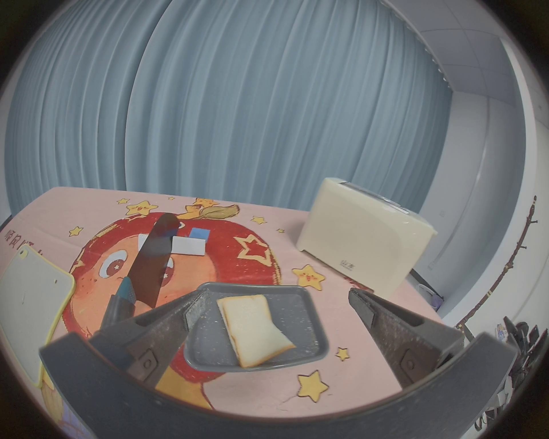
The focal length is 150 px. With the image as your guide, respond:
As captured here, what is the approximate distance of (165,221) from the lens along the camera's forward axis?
19.0cm

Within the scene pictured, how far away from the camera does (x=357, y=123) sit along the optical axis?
2.959ft

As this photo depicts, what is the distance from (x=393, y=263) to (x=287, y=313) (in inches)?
7.61

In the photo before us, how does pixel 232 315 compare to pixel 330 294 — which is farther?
pixel 330 294

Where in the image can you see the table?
(262,394)

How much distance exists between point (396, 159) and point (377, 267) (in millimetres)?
1478

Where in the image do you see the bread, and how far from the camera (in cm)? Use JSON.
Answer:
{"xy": [251, 328], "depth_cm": 14.2}

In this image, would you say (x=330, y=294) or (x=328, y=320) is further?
(x=330, y=294)

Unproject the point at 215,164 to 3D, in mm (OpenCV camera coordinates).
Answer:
(-355, -330, 830)

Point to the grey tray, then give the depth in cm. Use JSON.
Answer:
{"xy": [302, 311], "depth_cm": 18.1}

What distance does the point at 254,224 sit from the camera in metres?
0.37

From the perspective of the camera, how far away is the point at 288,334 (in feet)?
0.49

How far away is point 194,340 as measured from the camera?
11.5cm

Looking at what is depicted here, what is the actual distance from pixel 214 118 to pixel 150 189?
59.4 centimetres

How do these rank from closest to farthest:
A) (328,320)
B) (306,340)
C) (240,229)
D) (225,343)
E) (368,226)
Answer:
(225,343), (306,340), (328,320), (368,226), (240,229)

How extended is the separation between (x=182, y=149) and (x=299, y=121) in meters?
0.72

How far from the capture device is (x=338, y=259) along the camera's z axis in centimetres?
26.5

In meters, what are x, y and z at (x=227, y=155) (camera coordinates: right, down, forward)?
(-0.279, -0.380, 0.817)

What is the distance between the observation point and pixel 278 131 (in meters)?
0.82

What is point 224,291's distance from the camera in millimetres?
178
